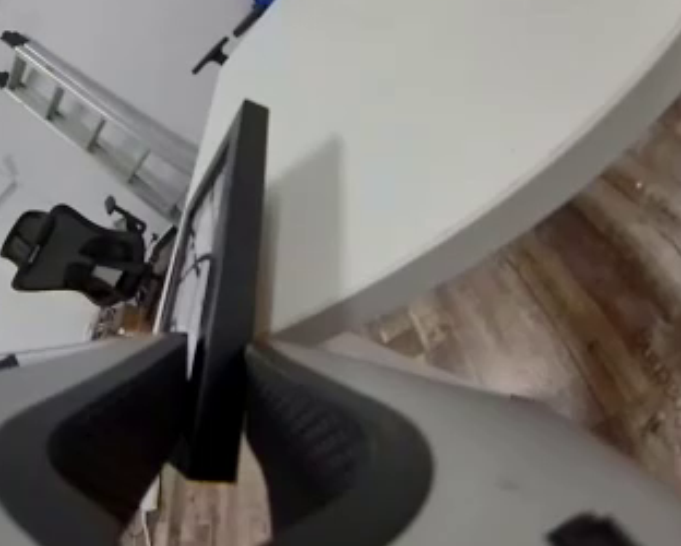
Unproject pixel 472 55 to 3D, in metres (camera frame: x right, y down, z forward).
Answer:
(0.064, -0.087, 0.128)

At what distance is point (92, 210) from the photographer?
2172mm

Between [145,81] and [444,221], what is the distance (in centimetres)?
224.0

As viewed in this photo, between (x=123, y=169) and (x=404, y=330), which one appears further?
(x=123, y=169)

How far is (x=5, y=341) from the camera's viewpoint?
4.754 feet

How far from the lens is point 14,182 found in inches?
67.60

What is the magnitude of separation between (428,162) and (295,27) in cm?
30.3

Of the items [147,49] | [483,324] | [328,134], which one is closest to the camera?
[328,134]

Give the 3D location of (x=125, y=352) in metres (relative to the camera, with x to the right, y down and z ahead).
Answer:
(-0.060, 0.027, 0.086)

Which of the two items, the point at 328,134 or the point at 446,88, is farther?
the point at 328,134

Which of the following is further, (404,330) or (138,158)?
(138,158)

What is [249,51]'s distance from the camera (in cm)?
41.1

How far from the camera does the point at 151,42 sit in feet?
4.638

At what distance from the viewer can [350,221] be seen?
146 millimetres

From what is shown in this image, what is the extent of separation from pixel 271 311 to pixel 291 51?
10.67 inches

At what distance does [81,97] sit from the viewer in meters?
1.310

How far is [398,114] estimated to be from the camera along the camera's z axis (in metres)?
0.149

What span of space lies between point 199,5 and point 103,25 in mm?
635

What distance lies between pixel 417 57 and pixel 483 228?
4.00 inches

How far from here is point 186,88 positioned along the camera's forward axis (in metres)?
1.713

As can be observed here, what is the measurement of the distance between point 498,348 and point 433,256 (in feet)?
2.591

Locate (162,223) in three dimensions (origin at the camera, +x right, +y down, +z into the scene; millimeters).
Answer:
(-1395, -342, 2360)

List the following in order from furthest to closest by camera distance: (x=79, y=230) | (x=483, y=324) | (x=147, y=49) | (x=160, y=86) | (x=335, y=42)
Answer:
(x=160, y=86) → (x=147, y=49) → (x=79, y=230) → (x=483, y=324) → (x=335, y=42)
